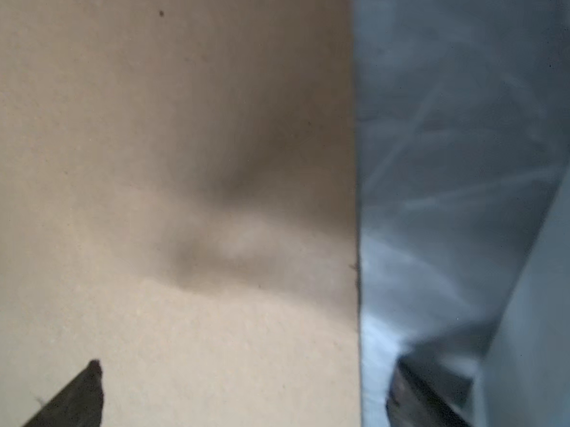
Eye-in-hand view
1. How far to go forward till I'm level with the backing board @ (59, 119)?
It's 37 mm.
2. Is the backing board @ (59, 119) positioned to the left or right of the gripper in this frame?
Left!
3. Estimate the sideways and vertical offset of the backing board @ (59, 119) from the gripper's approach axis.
Go 54 mm to the left and 63 mm up.
